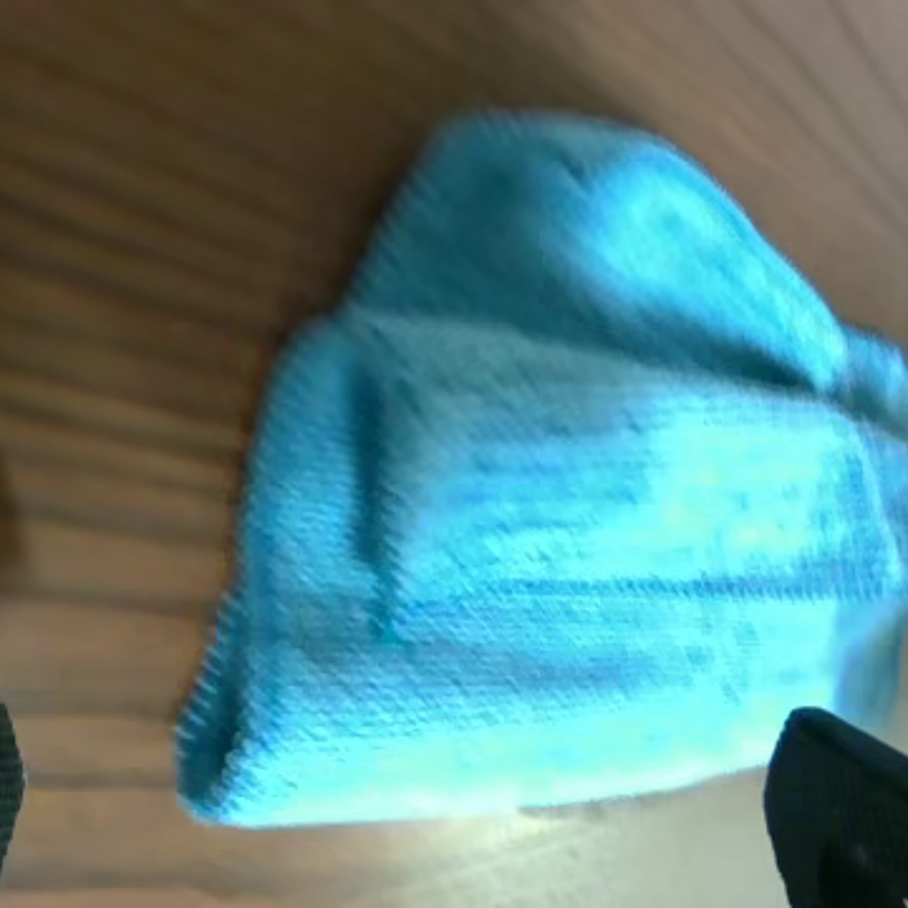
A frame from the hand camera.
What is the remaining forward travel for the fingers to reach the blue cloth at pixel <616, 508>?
64 mm in the pointing direction.
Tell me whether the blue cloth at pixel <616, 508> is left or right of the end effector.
Right, I think.
